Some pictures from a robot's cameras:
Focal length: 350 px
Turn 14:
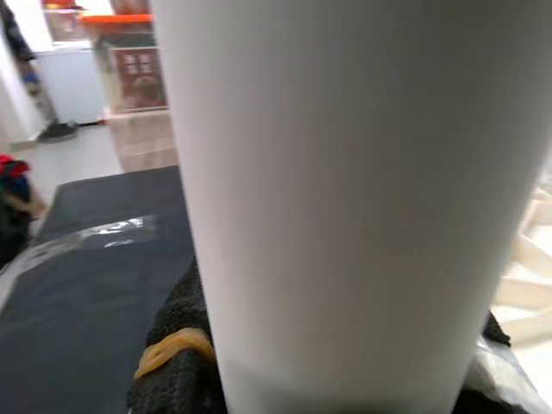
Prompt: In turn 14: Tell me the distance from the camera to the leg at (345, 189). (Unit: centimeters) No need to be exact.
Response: 5 cm

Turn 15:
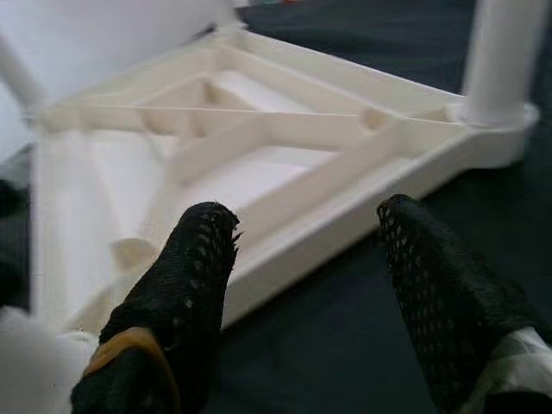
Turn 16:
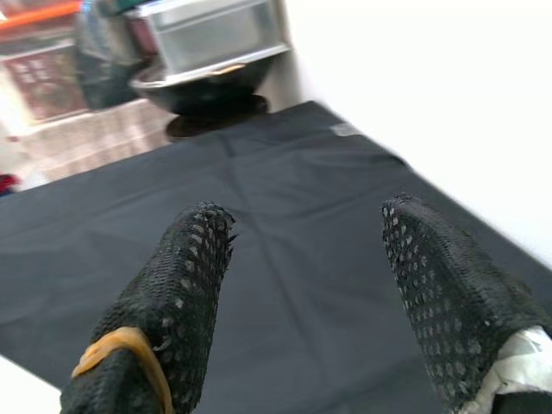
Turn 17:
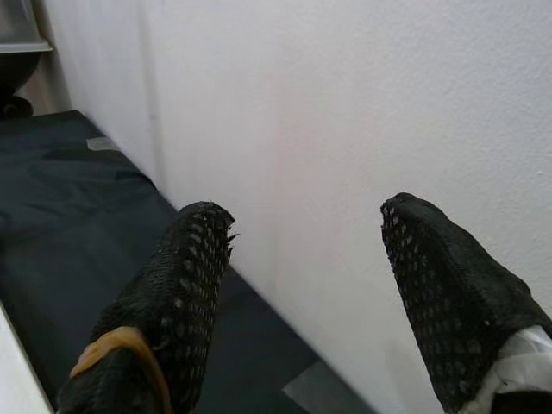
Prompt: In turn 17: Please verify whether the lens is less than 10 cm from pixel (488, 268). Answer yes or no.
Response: yes

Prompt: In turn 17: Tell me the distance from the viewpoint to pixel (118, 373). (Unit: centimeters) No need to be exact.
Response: 6 cm

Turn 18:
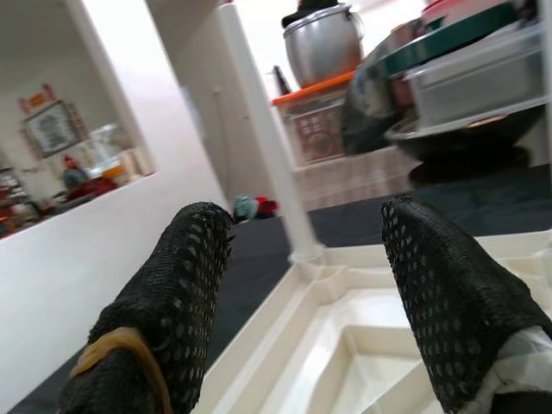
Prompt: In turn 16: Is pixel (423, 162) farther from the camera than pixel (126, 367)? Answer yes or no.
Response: yes

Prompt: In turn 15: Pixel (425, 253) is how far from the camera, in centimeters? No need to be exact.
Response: 7 cm

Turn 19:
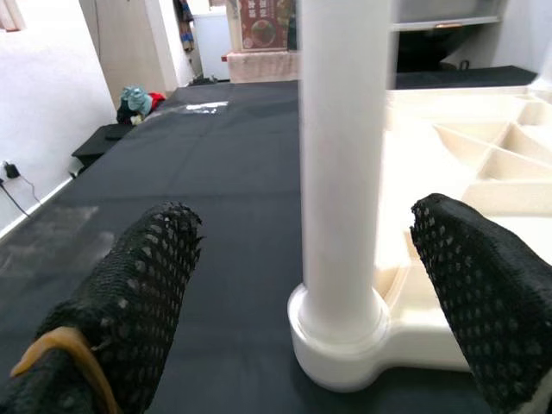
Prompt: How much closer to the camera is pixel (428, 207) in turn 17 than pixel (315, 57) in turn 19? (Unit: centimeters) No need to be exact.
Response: 4 cm

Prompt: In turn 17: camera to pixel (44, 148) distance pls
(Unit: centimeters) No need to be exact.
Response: 91 cm

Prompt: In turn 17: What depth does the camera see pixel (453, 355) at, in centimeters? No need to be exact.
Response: 6 cm

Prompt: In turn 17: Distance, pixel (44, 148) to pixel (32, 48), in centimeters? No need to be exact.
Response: 29 cm

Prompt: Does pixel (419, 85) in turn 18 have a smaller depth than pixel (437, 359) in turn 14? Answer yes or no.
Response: no

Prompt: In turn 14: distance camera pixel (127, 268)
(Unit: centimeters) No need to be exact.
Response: 40 cm

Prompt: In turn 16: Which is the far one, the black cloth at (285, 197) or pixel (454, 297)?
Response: the black cloth at (285, 197)

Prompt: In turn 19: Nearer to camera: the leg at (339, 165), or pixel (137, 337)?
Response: pixel (137, 337)

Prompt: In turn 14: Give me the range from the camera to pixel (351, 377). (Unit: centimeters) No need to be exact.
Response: 6 cm

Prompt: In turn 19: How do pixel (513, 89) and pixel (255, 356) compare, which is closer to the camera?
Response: pixel (255, 356)

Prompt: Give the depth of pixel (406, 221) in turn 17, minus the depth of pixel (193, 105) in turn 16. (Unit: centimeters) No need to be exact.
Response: -74 cm

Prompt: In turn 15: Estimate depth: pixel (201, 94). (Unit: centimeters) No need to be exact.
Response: 37 cm

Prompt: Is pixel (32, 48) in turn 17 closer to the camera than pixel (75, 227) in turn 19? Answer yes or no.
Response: no

